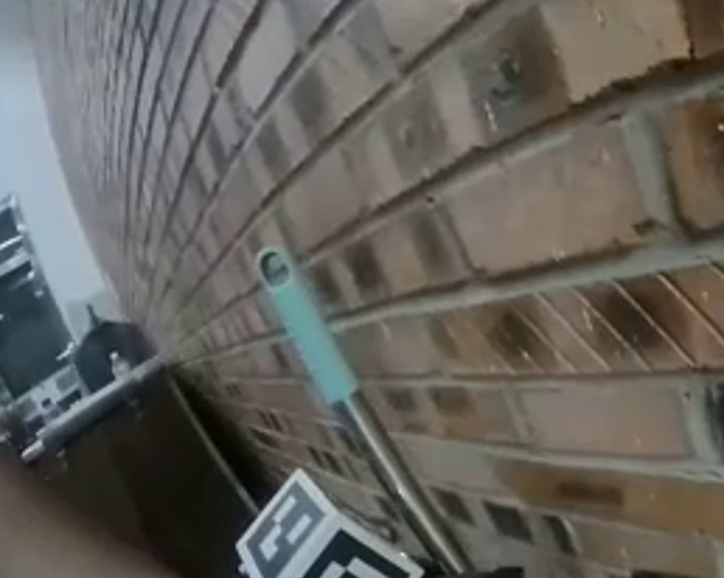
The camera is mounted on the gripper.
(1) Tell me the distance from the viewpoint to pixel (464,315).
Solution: Roughly 26.0 cm
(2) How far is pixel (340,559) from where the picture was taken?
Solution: Roughly 21.1 cm
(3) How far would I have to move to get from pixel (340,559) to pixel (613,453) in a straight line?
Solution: Roughly 16.5 cm
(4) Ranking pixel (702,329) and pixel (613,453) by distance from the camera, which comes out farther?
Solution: Pixel (613,453)
